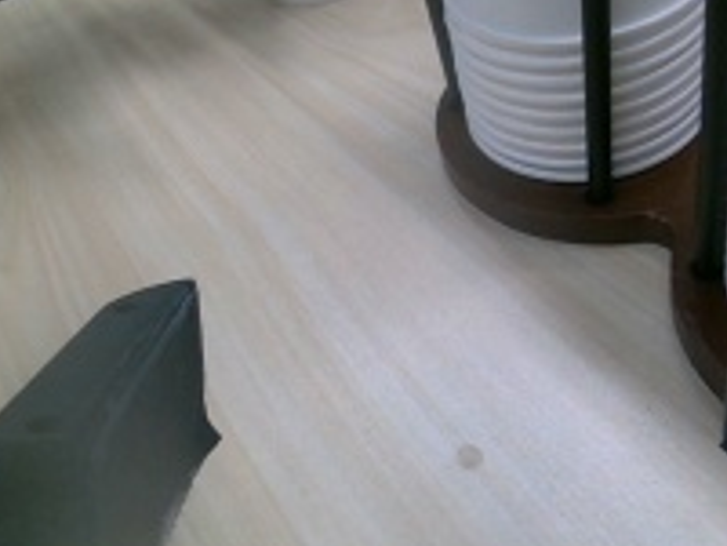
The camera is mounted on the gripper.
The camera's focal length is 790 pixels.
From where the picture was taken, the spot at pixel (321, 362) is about 22 cm away.
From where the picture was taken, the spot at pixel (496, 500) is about 18 cm away.
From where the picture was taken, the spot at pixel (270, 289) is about 24 cm away.
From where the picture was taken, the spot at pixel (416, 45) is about 31 cm away.
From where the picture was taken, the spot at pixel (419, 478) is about 19 cm away.
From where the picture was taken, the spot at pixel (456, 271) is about 23 cm away.
